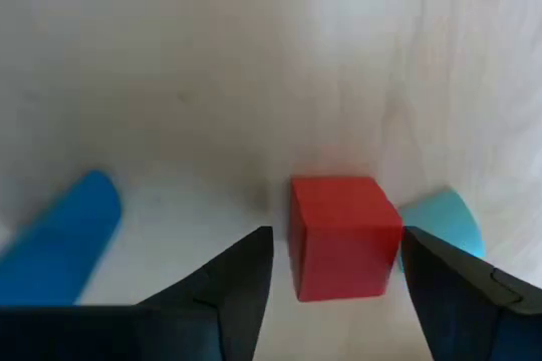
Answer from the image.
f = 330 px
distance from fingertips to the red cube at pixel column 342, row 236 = 0.7 inches
